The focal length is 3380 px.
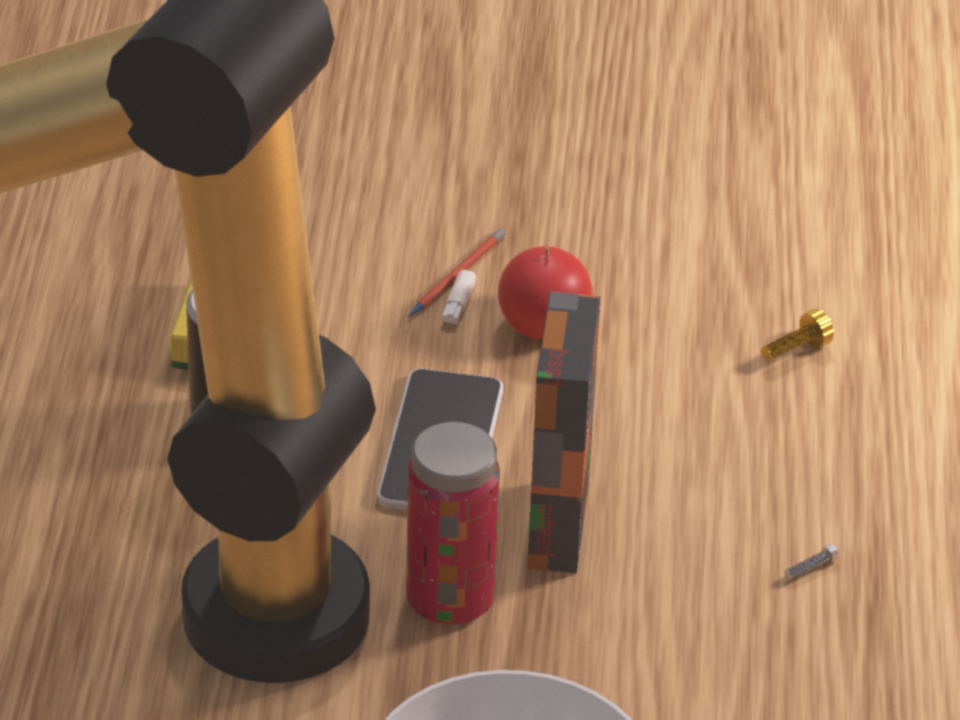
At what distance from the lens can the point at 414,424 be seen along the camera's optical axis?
248.2 cm

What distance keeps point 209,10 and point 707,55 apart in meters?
0.925

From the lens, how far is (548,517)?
7.700ft

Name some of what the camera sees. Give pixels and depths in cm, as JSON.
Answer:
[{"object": "pen", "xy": [456, 271], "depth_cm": 261.8}, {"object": "bolt", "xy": [813, 561], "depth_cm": 238.3}]

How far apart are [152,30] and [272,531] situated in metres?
0.375

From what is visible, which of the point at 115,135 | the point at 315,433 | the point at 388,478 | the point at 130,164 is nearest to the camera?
the point at 115,135

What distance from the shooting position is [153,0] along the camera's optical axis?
289.4 cm

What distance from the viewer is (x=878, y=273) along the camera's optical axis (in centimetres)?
264.0

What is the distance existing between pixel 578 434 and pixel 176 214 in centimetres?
51.6

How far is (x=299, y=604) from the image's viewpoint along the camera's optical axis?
7.491 feet

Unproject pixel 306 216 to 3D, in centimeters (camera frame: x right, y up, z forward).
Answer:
(-13.7, 11.4, 267.6)

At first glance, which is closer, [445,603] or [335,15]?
[445,603]

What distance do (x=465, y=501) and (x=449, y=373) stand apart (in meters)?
0.283

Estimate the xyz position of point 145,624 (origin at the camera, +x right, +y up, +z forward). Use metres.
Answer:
(-0.231, -0.182, 2.332)

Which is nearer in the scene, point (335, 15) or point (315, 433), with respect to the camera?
point (315, 433)

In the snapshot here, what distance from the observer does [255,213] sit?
6.793 feet

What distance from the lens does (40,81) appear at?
2044 millimetres

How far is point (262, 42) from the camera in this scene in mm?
2002
